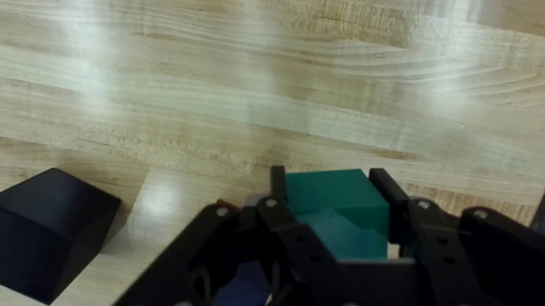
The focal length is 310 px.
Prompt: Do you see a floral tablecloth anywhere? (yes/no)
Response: no

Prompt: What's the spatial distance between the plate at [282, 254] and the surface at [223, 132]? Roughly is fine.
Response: I can't answer that: there isn't a plate in the photo.

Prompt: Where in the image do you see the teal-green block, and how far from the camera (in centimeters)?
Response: [340, 231], 14 cm

